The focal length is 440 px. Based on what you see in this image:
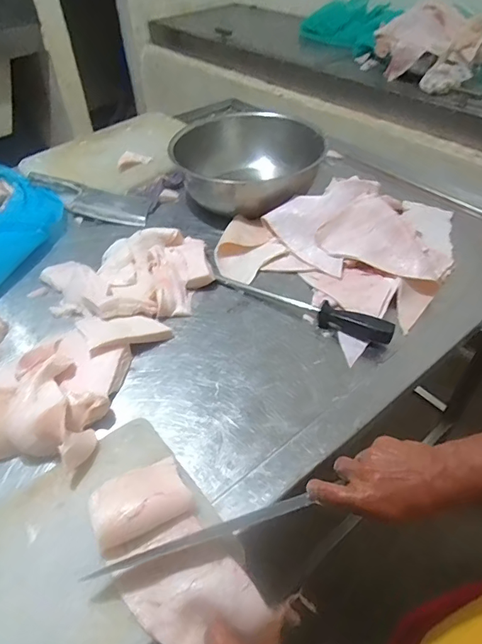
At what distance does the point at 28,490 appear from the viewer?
533 mm

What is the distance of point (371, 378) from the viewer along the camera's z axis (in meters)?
0.65

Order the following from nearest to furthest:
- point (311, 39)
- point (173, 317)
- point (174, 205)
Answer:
point (173, 317) < point (174, 205) < point (311, 39)

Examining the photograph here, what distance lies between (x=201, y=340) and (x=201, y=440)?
0.600 feet

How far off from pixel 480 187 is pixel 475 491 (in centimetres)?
127.7

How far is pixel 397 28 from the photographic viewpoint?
1.46 m

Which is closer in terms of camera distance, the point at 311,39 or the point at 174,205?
the point at 174,205

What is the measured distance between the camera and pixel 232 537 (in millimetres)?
461

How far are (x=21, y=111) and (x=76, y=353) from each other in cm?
212.0

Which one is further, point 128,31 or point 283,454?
point 128,31

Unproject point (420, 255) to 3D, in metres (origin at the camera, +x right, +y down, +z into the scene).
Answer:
(0.309, -0.114, 0.761)

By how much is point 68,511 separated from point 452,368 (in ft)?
4.82

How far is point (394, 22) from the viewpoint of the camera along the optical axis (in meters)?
1.47

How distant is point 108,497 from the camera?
1.575ft

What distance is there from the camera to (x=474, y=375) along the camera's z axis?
1.61m

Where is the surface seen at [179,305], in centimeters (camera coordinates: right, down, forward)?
(-10.6, -2.8, 75.6)

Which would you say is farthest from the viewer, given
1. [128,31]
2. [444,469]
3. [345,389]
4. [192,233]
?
[128,31]

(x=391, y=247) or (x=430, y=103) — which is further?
(x=430, y=103)

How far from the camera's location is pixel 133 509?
0.47 metres

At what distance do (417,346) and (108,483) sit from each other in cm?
50.0

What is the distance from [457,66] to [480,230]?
0.81m

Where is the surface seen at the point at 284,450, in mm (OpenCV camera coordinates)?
(55, 163, 559)

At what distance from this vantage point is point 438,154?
4.697 ft
